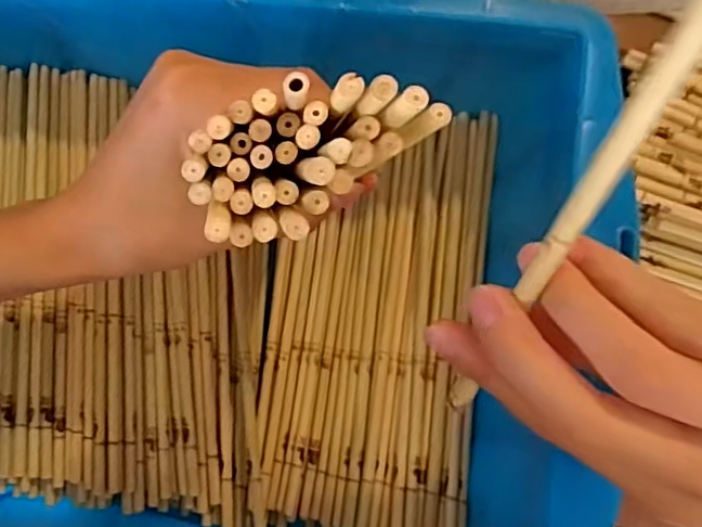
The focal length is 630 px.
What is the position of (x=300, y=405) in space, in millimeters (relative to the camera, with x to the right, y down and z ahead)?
(-34, 86, 386)

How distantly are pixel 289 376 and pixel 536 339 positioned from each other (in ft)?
0.672

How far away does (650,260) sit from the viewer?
0.440 m

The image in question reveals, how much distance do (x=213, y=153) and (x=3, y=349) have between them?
23.7cm

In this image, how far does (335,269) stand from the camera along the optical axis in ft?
1.316

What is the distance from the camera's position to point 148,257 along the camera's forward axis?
24.2 cm

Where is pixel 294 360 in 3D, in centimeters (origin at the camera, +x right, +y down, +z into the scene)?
(-3.8, 6.0, 39.0)

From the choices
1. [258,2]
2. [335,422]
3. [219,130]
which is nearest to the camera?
[219,130]

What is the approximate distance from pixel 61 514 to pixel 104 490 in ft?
0.089

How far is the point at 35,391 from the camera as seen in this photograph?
33.0 centimetres

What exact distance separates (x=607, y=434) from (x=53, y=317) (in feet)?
0.915

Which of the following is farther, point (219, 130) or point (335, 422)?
point (335, 422)

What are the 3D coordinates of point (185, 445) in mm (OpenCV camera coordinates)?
(-98, 106, 356)

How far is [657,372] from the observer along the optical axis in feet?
0.657

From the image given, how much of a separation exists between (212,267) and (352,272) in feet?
0.282

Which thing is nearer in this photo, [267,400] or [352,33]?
[352,33]

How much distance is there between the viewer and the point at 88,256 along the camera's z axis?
233 millimetres

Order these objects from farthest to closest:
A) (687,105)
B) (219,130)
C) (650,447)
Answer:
(687,105) > (650,447) > (219,130)

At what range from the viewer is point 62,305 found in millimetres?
343

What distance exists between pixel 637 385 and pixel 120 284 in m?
0.259

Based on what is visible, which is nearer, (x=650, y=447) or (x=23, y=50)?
(x=650, y=447)

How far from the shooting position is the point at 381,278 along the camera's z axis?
0.395 metres

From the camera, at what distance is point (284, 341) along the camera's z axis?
1.288 feet
